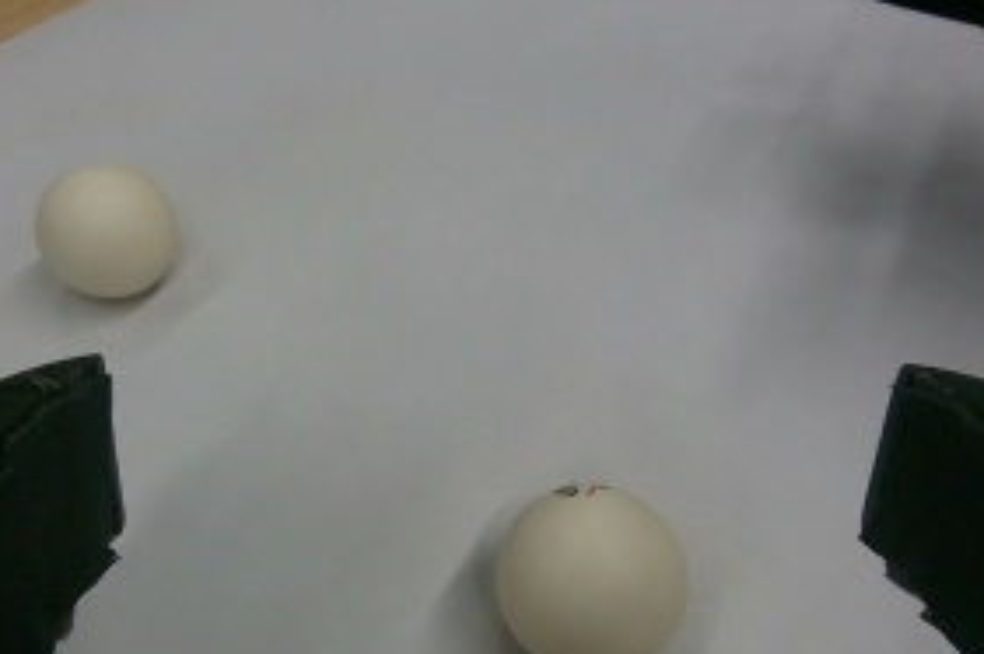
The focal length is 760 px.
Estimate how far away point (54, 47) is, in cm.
33.4
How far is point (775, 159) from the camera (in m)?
0.299
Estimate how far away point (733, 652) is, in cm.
17.3
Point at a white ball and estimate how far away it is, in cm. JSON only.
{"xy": [593, 568], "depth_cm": 14.7}
